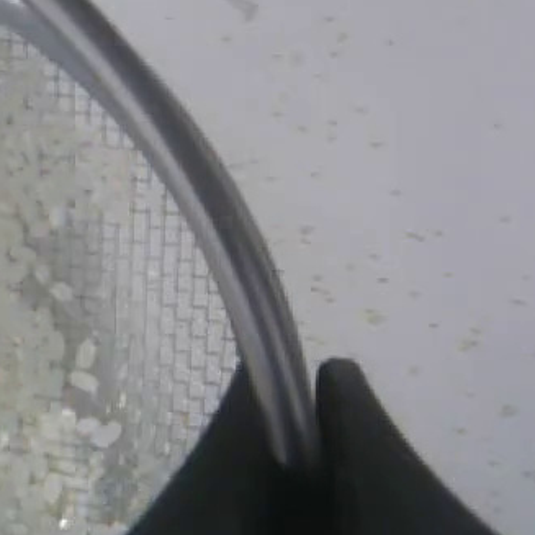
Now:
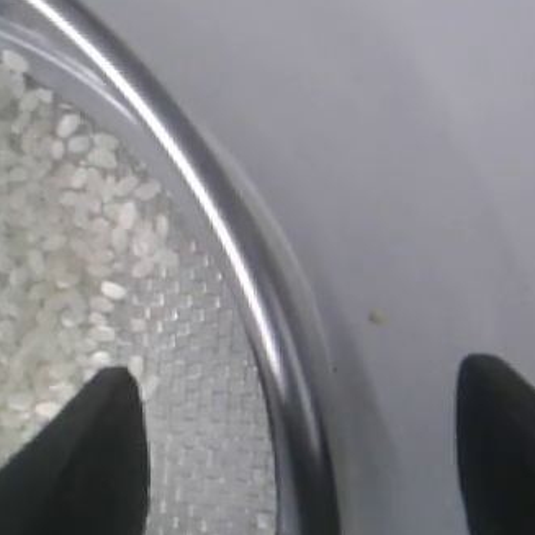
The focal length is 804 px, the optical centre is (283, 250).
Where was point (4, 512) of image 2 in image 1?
on the gripper
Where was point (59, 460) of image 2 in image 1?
on the gripper
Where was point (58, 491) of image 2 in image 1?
on the gripper
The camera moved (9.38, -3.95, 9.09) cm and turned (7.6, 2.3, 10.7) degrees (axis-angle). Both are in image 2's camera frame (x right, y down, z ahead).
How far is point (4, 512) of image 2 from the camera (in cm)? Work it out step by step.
Same point in image 1: it moves with the camera, so can't triangulate
Estimated depth ≈ 8.6 cm
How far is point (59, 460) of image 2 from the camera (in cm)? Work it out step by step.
Same point in image 1: it moves with the camera, so can't triangulate
Estimated depth ≈ 9.7 cm
